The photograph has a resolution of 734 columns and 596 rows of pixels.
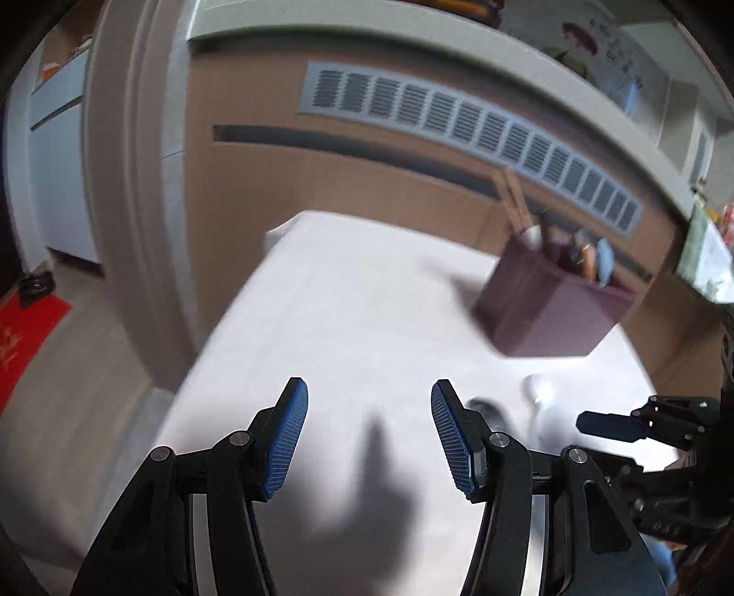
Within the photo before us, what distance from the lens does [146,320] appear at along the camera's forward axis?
0.414 metres

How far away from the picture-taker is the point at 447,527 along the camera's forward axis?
0.127 meters

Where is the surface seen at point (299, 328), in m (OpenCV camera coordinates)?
(-0.055, 0.016, 0.222)

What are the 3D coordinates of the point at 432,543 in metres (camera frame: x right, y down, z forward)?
(0.037, 0.134, 0.118)

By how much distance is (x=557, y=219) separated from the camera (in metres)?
0.359

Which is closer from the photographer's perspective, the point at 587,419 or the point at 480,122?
the point at 587,419

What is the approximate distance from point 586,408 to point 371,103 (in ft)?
1.435

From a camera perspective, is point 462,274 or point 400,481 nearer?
point 400,481

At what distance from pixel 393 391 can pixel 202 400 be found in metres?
0.134

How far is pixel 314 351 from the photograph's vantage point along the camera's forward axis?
0.209 meters

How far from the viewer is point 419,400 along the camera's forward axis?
0.196m

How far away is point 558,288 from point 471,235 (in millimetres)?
231

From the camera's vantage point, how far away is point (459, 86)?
265mm

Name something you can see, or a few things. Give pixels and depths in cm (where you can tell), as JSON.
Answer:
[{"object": "white table", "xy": [349, 303], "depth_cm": 26.0}, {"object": "white spoon", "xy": [539, 394], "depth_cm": 21.5}, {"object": "red mat", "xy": [23, 335]}, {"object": "dark spoon", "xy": [482, 408]}, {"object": "grey vent grille", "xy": [459, 115], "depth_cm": 29.0}, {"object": "purple utensil holder", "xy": [546, 307], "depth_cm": 20.6}]

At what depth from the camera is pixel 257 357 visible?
19.2 centimetres

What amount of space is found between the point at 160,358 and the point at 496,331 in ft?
2.068

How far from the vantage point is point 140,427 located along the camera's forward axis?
1.675 feet

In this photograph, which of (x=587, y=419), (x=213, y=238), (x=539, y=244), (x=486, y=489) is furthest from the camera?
(x=213, y=238)
